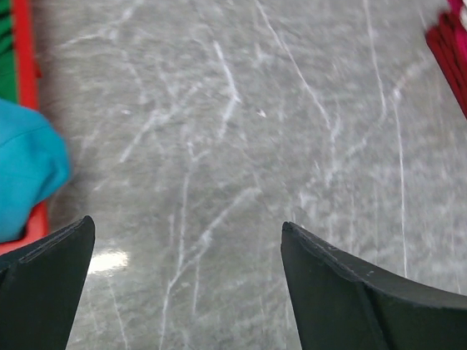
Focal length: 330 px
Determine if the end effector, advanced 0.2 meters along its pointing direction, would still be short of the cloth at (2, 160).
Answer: No
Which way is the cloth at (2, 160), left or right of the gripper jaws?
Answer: Left
